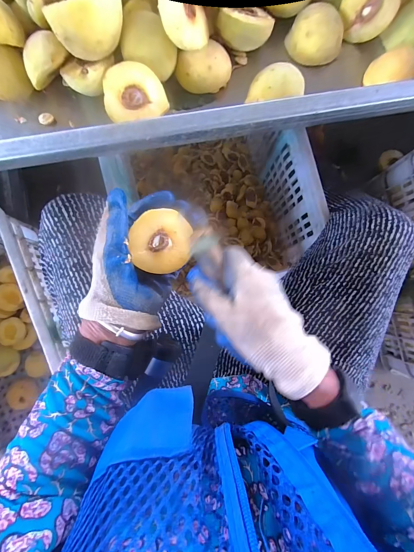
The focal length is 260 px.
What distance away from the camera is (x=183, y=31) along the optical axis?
10.70 inches

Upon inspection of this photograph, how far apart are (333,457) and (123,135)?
365 millimetres

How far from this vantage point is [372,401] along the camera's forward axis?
28.57 inches

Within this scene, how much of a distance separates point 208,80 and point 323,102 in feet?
0.446

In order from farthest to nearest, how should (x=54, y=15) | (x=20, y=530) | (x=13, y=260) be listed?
1. (x=13, y=260)
2. (x=54, y=15)
3. (x=20, y=530)

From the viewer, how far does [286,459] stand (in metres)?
0.168

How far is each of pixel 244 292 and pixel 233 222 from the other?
43.6 centimetres

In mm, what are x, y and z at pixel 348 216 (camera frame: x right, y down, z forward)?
(210, -88, 395)

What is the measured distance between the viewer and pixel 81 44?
265 millimetres

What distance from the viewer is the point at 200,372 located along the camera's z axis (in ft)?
1.252

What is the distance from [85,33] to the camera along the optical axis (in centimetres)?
25.6

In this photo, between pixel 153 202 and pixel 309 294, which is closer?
pixel 153 202

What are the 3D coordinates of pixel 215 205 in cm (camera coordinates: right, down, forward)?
(1.9, -17.0, 64.1)

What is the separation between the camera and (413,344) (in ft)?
1.988

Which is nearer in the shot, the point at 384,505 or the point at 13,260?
the point at 384,505

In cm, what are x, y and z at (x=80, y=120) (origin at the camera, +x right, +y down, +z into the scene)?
(-16.1, -19.7, 33.6)

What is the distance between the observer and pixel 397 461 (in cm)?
20.9

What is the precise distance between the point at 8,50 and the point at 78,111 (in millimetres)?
82

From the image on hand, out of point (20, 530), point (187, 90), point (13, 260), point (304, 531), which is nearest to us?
point (304, 531)

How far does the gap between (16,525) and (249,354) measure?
210 mm

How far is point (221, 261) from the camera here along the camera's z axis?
0.241 meters

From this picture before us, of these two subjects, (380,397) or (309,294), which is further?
(380,397)

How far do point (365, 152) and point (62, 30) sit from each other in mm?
839
